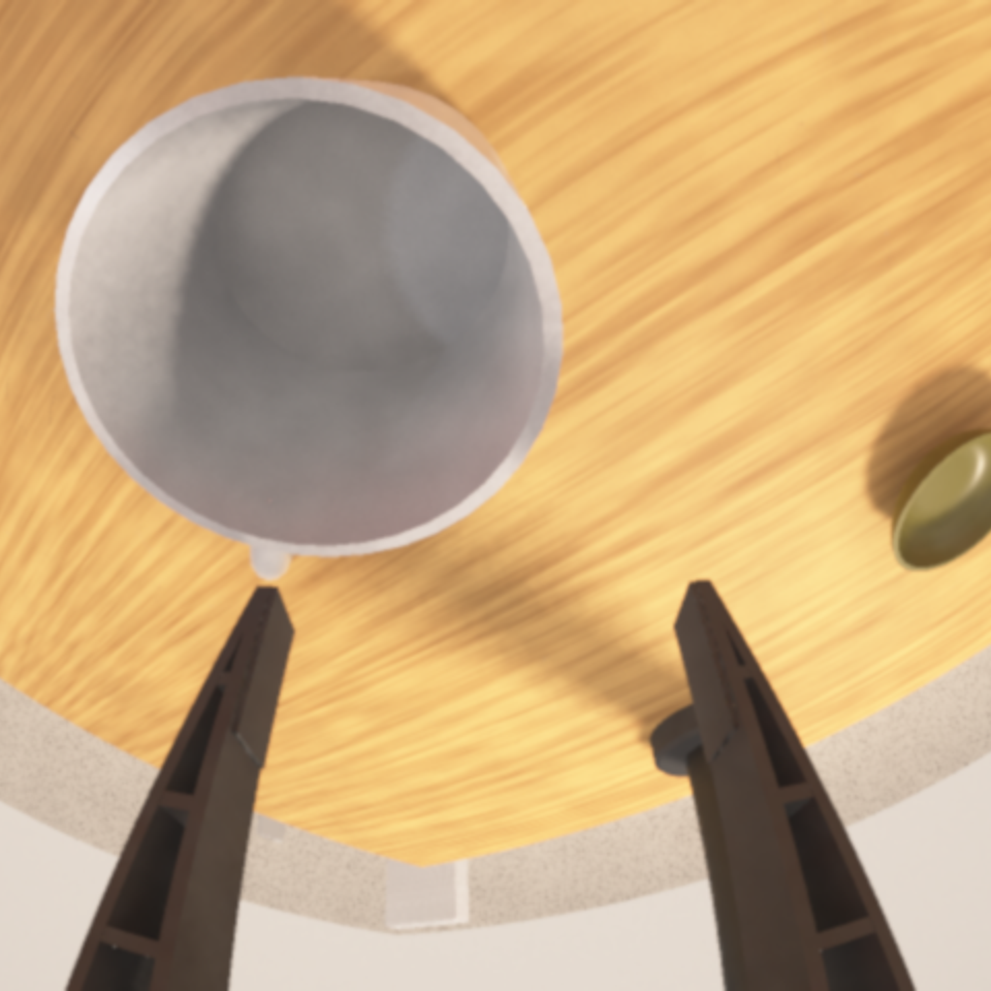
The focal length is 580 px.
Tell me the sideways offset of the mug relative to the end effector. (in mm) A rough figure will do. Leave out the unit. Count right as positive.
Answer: -50
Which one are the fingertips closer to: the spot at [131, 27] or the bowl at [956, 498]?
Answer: spot at [131, 27]
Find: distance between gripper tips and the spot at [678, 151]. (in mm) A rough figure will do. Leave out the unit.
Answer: 132
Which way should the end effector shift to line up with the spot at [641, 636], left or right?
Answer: right
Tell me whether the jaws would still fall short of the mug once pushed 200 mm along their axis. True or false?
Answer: false
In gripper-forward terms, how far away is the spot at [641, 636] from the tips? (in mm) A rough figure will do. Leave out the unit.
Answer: 91
